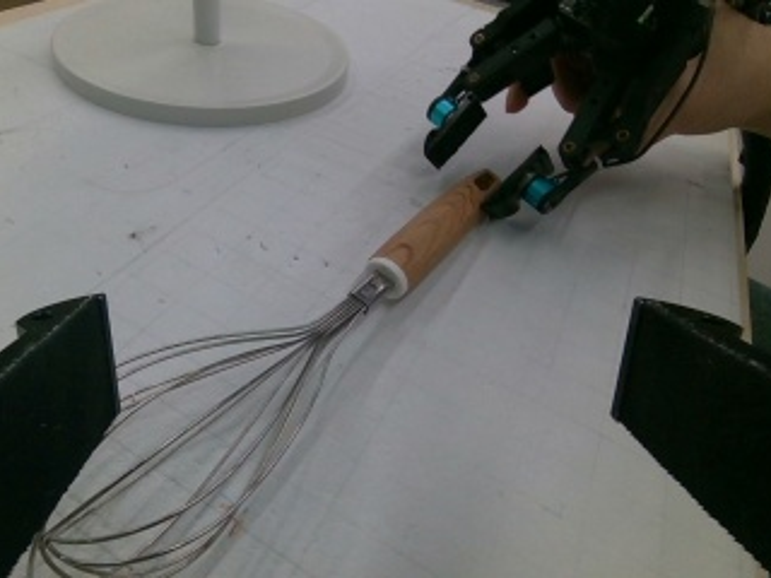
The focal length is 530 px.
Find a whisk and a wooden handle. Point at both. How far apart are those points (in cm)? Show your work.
Whisk: at (126, 535), depth ≈ 14.8 cm
Wooden handle: at (418, 246), depth ≈ 23.1 cm
Offset in the image plane ≈ 13.3 cm
Depth offset = 23.1 - 14.8 = 8.3 cm
Distance = √(offset in the image plane² + depth offset²) = √(13.3² + 8.3²) = 15.7 cm
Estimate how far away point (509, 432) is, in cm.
18.8
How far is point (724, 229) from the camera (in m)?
0.303
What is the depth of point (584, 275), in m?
0.258
